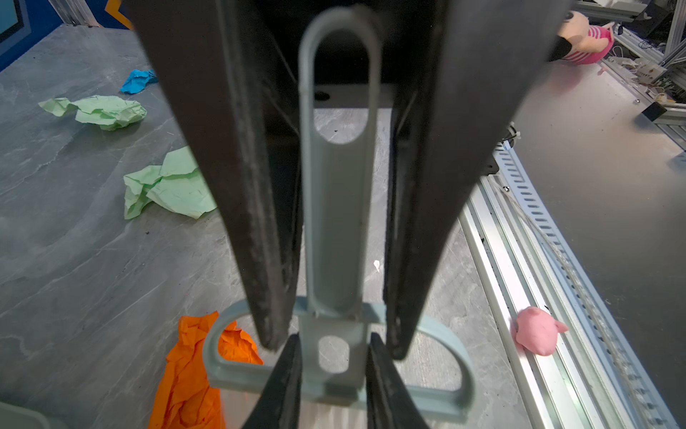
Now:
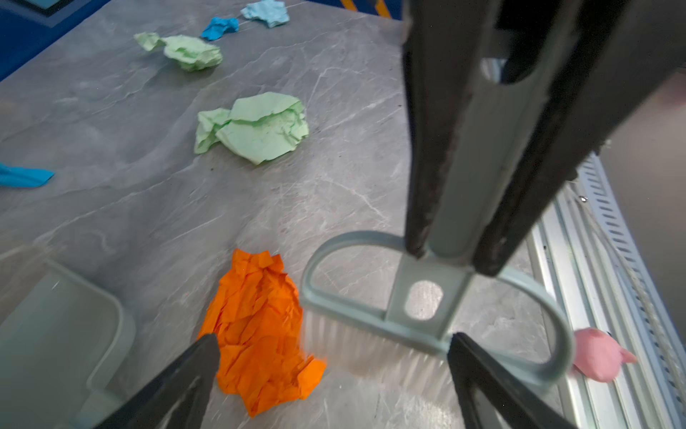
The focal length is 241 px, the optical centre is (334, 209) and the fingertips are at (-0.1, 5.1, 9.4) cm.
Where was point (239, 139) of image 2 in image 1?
[174, 196]
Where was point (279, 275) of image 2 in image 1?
[234, 332]
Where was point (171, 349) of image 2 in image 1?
out of view
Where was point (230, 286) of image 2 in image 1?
[180, 360]
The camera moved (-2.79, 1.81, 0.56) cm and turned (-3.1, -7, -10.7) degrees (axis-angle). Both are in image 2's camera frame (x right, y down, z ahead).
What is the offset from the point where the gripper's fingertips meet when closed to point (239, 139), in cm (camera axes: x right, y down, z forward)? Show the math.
Same point in image 1: (174, 196)
Lens distortion: small
Corrected for the turn = (174, 196) rotated by (3.1, 7, 10.7) degrees = (218, 159)
Disparity in x = 218 − 239 = -21 px
Pixels from centre = 218 − 334 = -116 px
Depth = (focal length × move right − pixels from centre × move ahead) / disparity = (241 × (-2.79) − (-116) × 0.56) / (-21) = (-672.39 − (-64.96)) / (-21) = -607.43 / (-21) = 28.9 cm
Right of the camera ≈ -11.4 cm
Down from the camera ≈ -7.8 cm
Offset = (right, down, depth) − fingertips = (-11.4, -7.8, 28.9) − (-0.1, 5.1, 9.4) = (-11.3, -12.9, 19.5) cm
Between the fingers? no
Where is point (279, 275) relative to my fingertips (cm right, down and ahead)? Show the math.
Same point in image 1: (234, 332)
Lens distortion: small
Corrected for the turn = (234, 332) rotated by (3.1, 7, 10.7) degrees = (251, 294)
Disparity in x = 251 − 279 = -28 px
Pixels from centre = 251 − 334 = -83 px
Depth = (focal length × move right − pixels from centre × move ahead) / disparity = (241 × (-2.79) − (-83) × 0.56) / (-28) = (-672.39 − (-46.48)) / (-28) = -625.91 / (-28) = 22.4 cm
Right of the camera ≈ -5.1 cm
Down from the camera ≈ 5.7 cm
Offset = (right, down, depth) − fingertips = (-5.1, 5.7, 22.4) − (-0.1, 5.1, 9.4) = (-5.0, 0.6, 13.0) cm
Between the fingers? no
